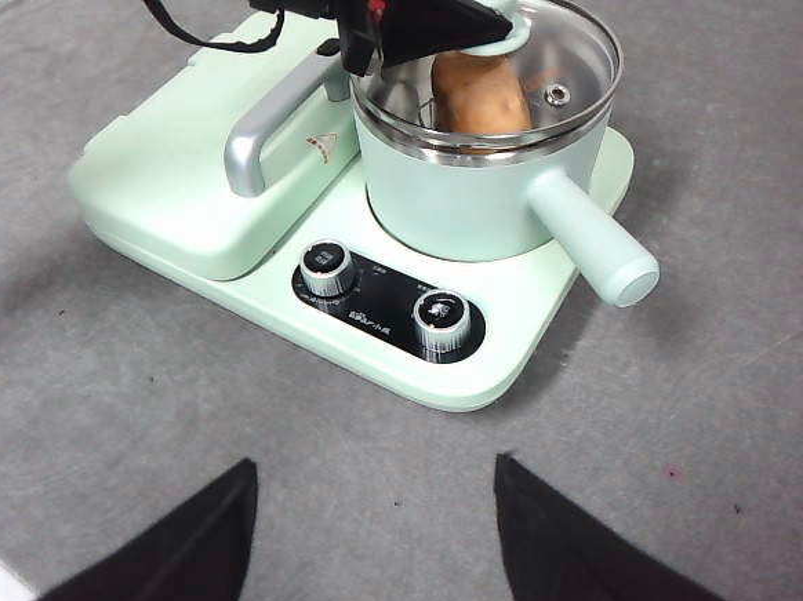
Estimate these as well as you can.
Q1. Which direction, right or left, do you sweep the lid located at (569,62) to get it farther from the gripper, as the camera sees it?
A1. right

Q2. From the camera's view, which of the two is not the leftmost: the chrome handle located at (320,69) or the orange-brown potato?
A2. the orange-brown potato

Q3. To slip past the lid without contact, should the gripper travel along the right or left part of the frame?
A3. left

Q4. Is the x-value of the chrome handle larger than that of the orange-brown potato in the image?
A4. no

